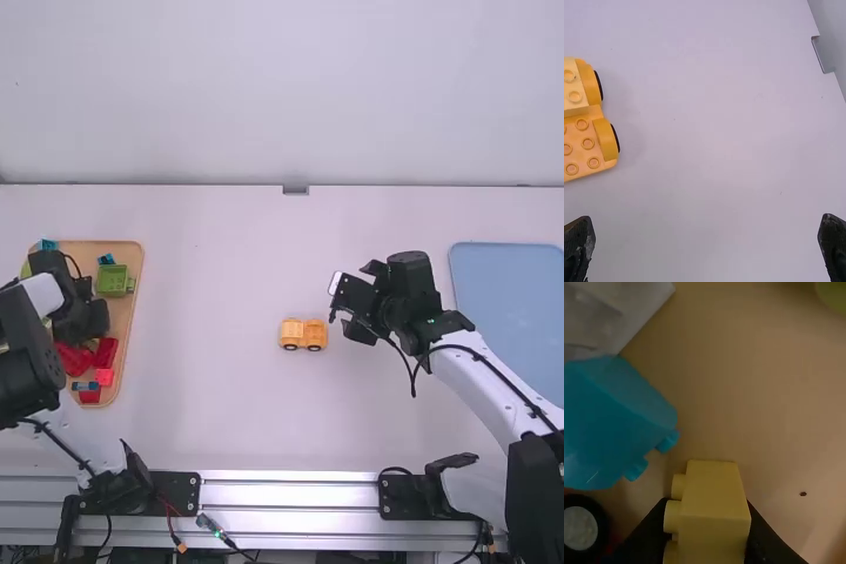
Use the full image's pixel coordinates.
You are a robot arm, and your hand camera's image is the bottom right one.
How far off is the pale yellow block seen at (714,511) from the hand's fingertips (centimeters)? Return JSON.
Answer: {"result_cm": 3.4}
